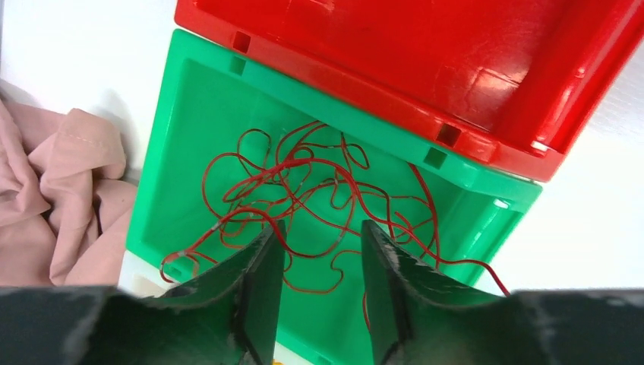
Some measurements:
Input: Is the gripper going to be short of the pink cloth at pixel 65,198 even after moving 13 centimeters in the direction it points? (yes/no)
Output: No
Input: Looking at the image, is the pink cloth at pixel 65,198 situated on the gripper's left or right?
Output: Left for the pink cloth at pixel 65,198.
